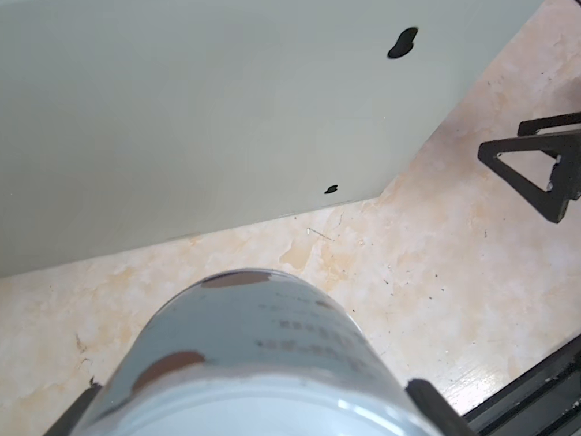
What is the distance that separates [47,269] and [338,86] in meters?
0.395

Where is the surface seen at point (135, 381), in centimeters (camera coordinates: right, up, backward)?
(-2.6, -2.5, -6.5)

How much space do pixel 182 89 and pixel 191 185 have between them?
0.416ft

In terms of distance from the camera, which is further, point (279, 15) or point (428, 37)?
point (428, 37)

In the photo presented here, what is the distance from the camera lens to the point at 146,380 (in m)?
0.063

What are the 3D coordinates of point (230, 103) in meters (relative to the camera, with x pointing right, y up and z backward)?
(-0.036, 0.064, -0.223)

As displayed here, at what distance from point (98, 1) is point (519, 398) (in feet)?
1.669

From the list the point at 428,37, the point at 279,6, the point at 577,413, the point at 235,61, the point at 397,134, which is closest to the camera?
the point at 279,6

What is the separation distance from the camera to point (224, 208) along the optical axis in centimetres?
39.0

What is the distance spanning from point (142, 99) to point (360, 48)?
12.0 cm

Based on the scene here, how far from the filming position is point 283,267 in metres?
0.462

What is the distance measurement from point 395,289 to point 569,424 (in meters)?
0.203

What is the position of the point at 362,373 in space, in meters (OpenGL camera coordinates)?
(0.012, -0.025, -0.071)

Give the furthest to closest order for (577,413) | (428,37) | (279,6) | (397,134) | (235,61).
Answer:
1. (577,413)
2. (397,134)
3. (428,37)
4. (235,61)
5. (279,6)

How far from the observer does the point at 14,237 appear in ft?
1.060

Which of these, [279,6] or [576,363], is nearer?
[279,6]

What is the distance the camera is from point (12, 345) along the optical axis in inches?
16.08

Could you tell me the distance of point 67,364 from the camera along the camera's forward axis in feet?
1.345

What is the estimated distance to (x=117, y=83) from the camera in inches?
7.06

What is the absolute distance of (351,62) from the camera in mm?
218

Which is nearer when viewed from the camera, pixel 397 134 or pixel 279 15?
pixel 279 15

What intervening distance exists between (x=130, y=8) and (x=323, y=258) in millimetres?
362

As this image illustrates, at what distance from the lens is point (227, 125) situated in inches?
9.58
